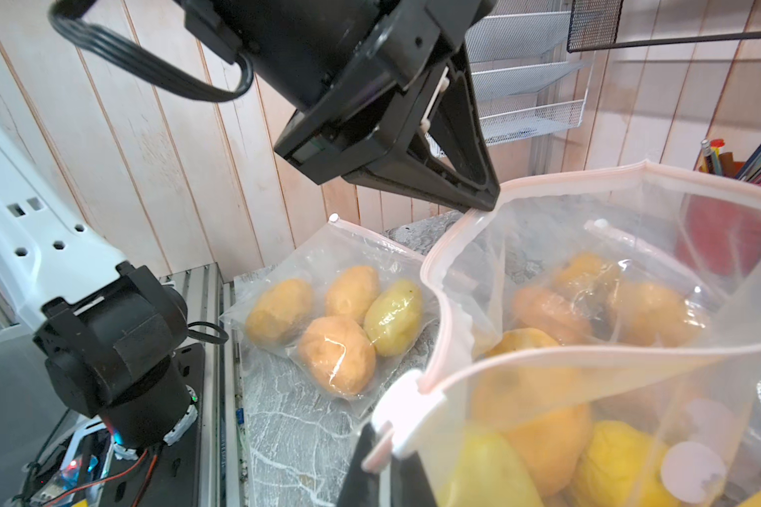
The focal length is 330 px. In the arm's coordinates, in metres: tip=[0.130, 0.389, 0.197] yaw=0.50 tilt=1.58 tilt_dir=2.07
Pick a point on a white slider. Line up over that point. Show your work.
White slider: pixel (407, 409)
Where the gripper would land: (389, 441)
Offset right in the picture ≈ 0.007 m
Offset up in the picture ≈ -0.005 m (measured in the arm's xy plane; from this camera angle, the point appears above the landing spot)
Picture right, in the arm's axes = (cos(yaw), sin(yaw)) = (cos(0.50), sin(0.50)) = (0.878, 0.479)
Picture up, in the arm's axes = (-sin(yaw), cos(yaw)) = (-0.479, 0.878)
Move = offset right * picture right + offset up * picture up = 0.007 * (0.878, 0.479) + (-0.005) * (-0.479, 0.878) = (0.009, -0.001) m
Target = tip + move = (0.130, 0.389) + (0.009, -0.001) = (0.139, 0.388) m
Distance to move = sqrt(0.009^2 + (-0.001)^2) = 0.009 m
Lined up before the move (within 0.02 m)? 0.009 < 0.02, so yes
